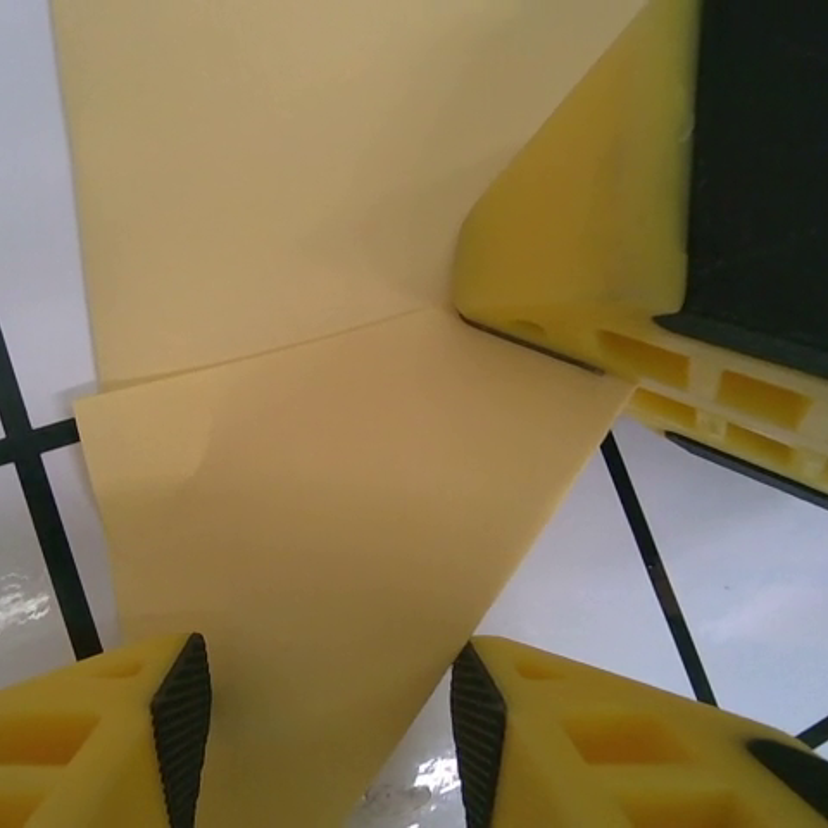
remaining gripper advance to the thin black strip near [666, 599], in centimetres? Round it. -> 3 centimetres
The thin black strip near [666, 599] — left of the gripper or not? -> No
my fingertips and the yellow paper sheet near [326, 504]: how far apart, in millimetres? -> 27 millimetres
